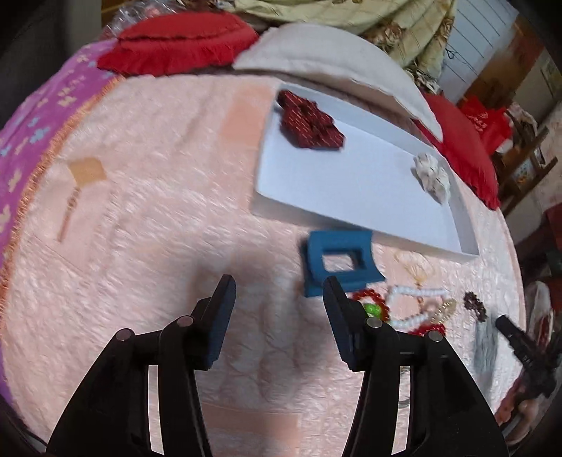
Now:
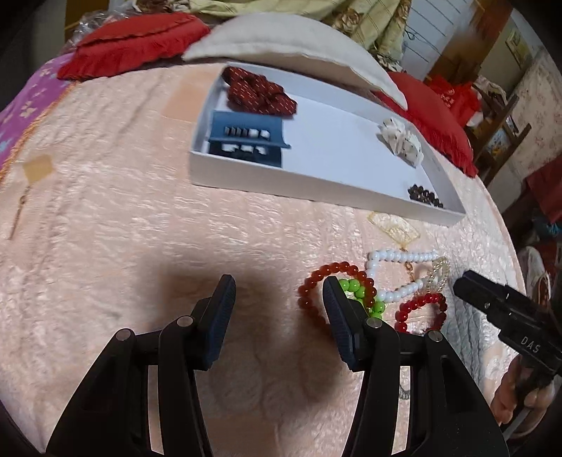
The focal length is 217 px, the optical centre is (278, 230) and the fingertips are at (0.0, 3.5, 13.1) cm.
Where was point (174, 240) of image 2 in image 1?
[235, 265]
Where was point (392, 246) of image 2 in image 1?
[410, 282]
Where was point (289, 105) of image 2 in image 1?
[337, 138]
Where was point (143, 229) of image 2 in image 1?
[209, 254]
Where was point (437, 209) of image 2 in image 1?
[453, 251]
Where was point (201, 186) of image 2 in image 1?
[259, 217]
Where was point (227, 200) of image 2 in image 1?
[282, 233]
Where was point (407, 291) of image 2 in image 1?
[415, 321]
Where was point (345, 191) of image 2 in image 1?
[379, 232]
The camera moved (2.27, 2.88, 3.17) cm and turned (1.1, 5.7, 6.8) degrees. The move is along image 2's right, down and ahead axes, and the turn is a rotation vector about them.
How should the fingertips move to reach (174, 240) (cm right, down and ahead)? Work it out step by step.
In image 1: (235, 265)
Lens distortion: too large to triangulate
Depth by eye ~ 12.8 cm
Right of the camera ~ -6.7 cm
Down from the camera ~ 0.7 cm
From the fingertips = (right, down, depth) - fingertips = (-6.7, 0.7, 12.8) - (0.0, 3.5, 13.1) = (-6.7, -2.8, -0.3) cm
Between the fingers? no
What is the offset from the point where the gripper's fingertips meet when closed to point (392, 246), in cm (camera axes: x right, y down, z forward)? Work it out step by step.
In image 1: (410, 282)
Lens distortion: too large to triangulate
Depth by eye ~ 18.2 cm
Right of the camera ~ 10.7 cm
Down from the camera ~ 1.6 cm
From the fingertips = (right, down, depth) - fingertips = (10.7, 1.6, 18.2) - (0.0, 3.5, 13.1) = (10.7, -1.9, 5.1) cm
Between the fingers? no
